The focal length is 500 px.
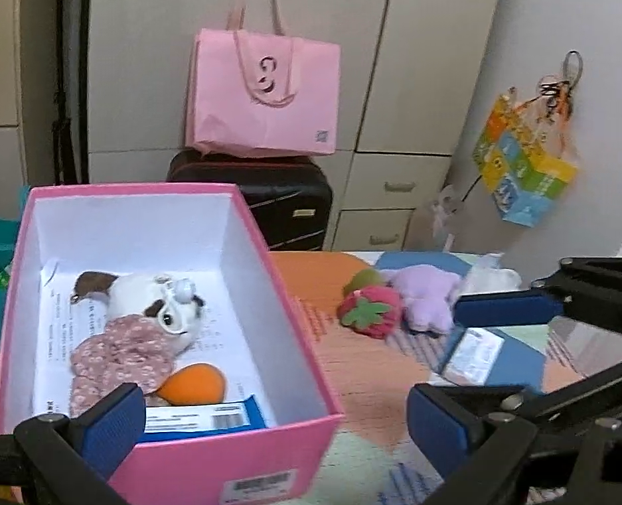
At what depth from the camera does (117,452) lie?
4.51 inches

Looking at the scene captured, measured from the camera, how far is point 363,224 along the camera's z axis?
4.940ft

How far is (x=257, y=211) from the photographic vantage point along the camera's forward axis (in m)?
1.051

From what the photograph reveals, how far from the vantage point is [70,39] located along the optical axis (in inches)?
42.01

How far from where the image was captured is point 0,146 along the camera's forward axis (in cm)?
107.3

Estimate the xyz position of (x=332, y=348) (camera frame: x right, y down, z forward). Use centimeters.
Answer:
(2.2, 9.5, 49.1)

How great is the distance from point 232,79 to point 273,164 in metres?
0.216

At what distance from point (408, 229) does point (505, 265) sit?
1.242 feet

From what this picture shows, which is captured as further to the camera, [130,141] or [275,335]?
[130,141]

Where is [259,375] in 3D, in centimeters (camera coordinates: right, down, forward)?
(-4.5, 10.9, 42.9)

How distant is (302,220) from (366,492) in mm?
789

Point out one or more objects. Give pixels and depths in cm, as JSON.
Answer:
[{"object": "purple plush", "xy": [429, 297], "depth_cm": 53.9}, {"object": "pink tote", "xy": [266, 91], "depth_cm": 102.3}, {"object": "pink box", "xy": [293, 450], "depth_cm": 28.5}, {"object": "small white packet", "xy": [472, 357], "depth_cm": 48.6}, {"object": "black suitcase", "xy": [266, 191], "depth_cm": 104.3}, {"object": "strawberry plush", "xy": [372, 310], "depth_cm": 49.3}]

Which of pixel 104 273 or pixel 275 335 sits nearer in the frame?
pixel 275 335

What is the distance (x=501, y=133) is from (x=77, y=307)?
3.385 ft

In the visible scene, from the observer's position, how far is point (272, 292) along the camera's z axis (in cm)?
39.3

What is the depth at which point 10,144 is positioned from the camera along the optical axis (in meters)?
1.079

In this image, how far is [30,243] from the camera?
400 millimetres

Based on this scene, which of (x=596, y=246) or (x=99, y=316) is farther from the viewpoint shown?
(x=596, y=246)
